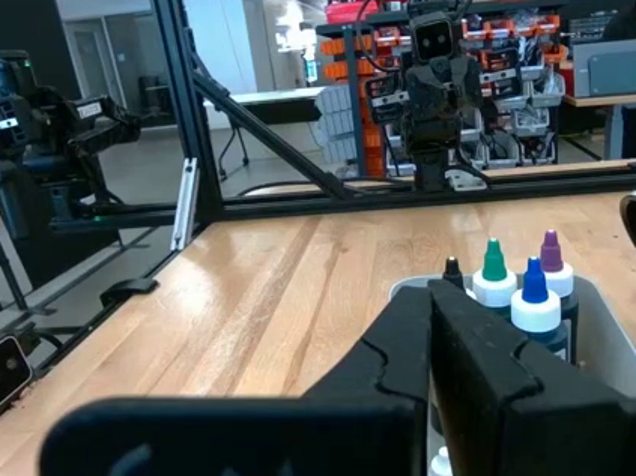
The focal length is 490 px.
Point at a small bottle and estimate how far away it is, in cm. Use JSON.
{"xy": [536, 302], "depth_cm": 29.0}
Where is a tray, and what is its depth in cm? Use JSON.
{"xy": [609, 359], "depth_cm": 29.2}
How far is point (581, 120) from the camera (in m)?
2.498
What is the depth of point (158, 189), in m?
3.071
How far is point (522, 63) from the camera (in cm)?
214.8
